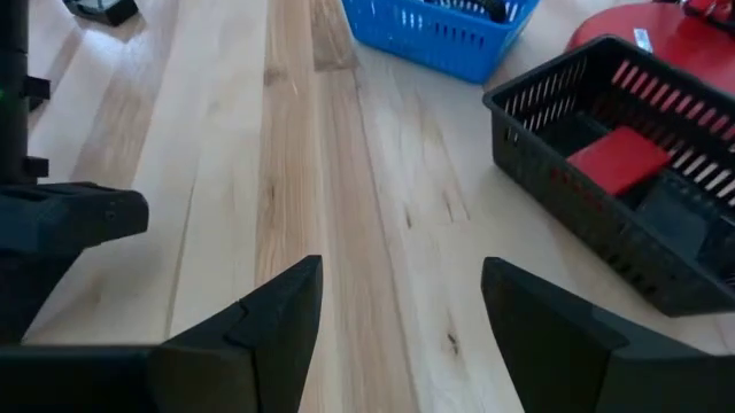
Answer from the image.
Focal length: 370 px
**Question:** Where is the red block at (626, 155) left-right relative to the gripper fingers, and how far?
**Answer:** For the red block at (626, 155): 14.8 cm to the right.

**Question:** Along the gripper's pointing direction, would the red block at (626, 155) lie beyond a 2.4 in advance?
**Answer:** yes

